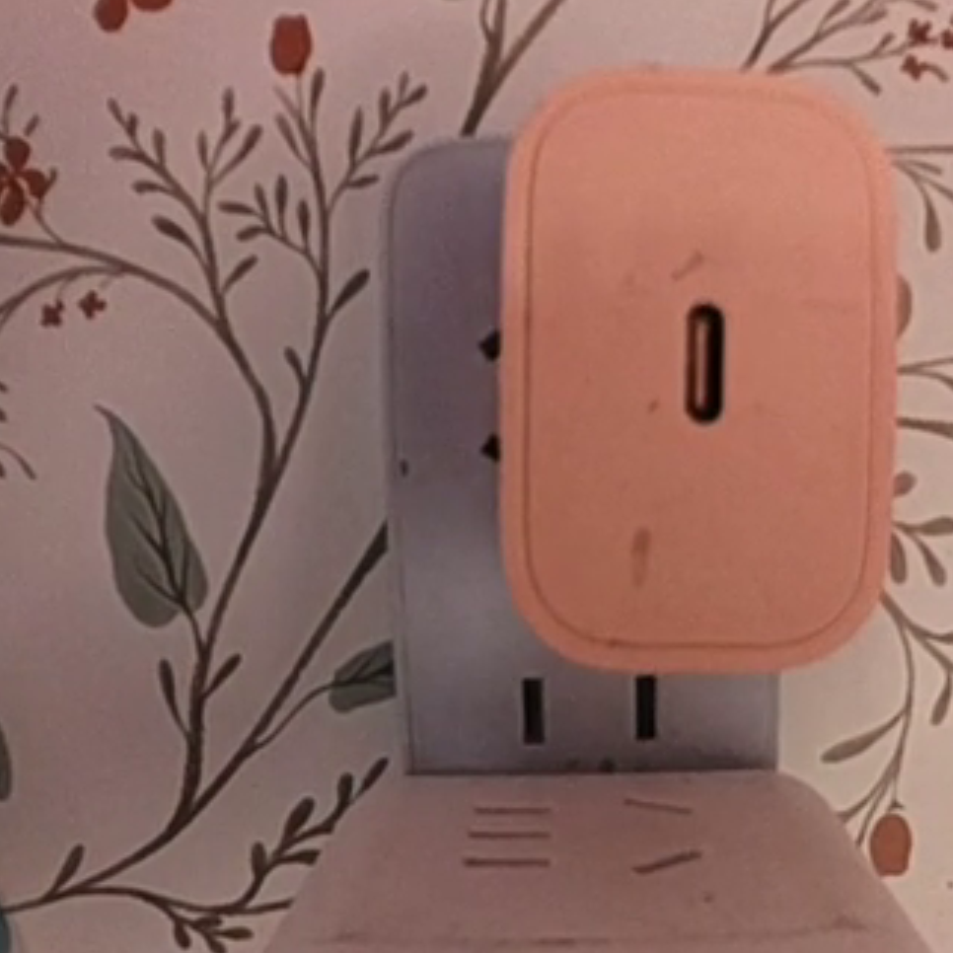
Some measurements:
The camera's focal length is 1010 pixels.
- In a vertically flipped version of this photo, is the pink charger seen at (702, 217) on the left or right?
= right
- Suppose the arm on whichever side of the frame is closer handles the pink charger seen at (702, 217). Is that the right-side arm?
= yes
